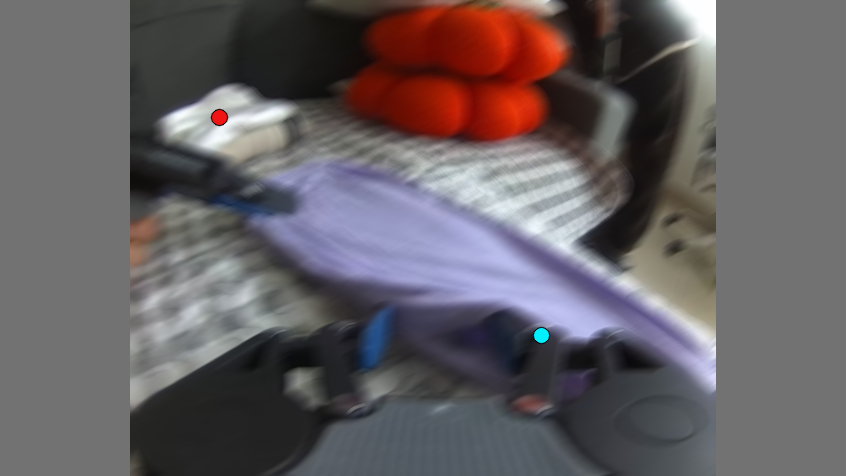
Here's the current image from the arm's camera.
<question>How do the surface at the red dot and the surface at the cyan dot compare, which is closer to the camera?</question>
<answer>The surface at the cyan dot.</answer>
